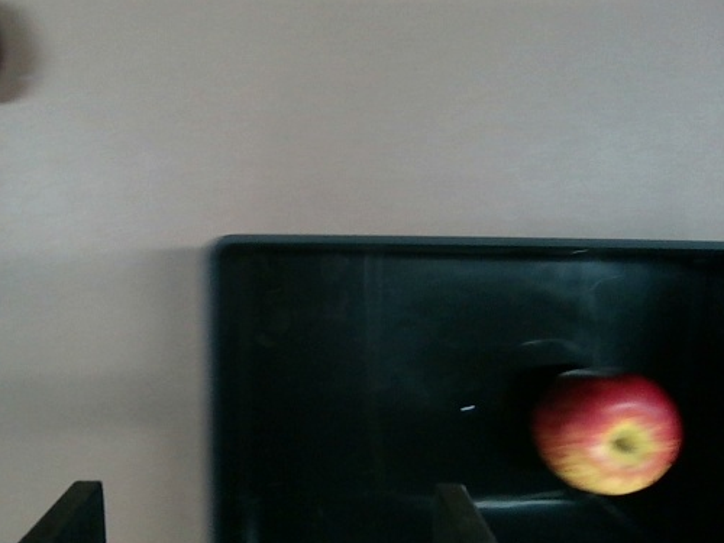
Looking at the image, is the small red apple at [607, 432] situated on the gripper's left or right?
right
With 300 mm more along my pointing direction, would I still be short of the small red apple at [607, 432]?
no
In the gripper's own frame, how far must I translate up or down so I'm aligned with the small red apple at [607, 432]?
down 24 mm
